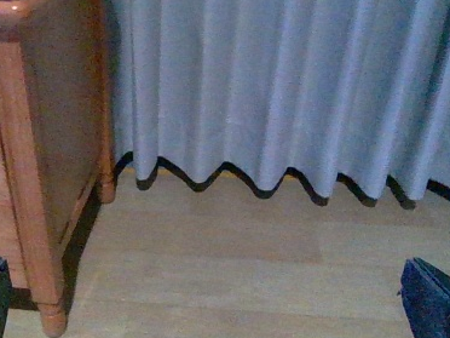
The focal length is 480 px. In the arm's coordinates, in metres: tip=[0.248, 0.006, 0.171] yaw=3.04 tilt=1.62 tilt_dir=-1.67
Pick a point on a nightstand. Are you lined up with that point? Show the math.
Nightstand: at (36, 6)
Spot straight below the gripper: below the image
Gap right in the image ≈ -0.135 m
Gap up in the image ≈ 0.412 m
Image right, in the arm's axes = (cos(yaw), sin(yaw)) = (cos(3.04), sin(3.04)) = (-0.995, 0.101)
Image up, in the arm's axes = (-sin(yaw), cos(yaw)) = (-0.101, -0.995)
Move = gap right * image right + gap up * image up = -0.135 * (-0.995, 0.101) + 0.412 * (-0.101, -0.995) = (0.093, -0.424) m
Goal = tip + move = (0.248, 0.006) + (0.093, -0.424) = (0.341, -0.418) m
Length of the move = sqrt(0.093^2 + (-0.424)^2) = 0.434 m
Lined up (within 0.02 m)? 0.434 >= 0.02, so no
